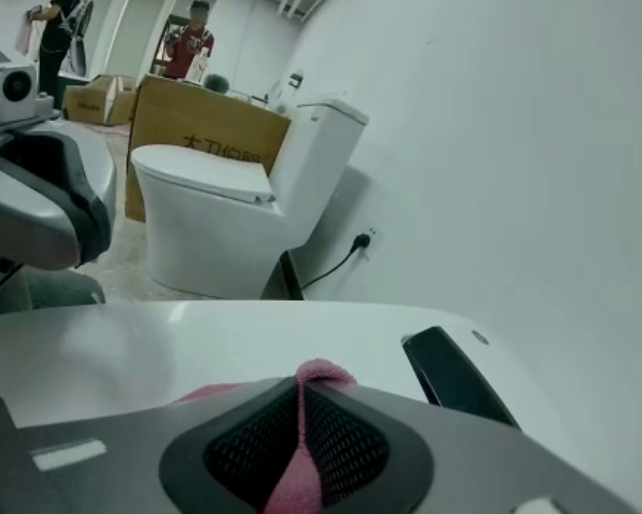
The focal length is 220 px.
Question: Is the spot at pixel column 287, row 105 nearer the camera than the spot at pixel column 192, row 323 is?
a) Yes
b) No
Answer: b

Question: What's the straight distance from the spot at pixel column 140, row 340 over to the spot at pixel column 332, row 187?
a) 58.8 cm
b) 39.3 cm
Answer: a

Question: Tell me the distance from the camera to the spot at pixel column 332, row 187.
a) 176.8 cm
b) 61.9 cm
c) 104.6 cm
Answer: b

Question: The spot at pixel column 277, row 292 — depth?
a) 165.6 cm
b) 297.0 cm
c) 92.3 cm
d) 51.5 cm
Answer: c

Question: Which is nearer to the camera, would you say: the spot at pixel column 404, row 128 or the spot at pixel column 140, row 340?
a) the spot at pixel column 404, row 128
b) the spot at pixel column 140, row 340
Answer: b

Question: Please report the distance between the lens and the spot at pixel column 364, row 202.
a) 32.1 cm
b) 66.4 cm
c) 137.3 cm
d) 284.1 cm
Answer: b

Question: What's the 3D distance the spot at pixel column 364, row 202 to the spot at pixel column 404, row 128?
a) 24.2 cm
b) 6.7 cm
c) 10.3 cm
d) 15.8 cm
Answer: a

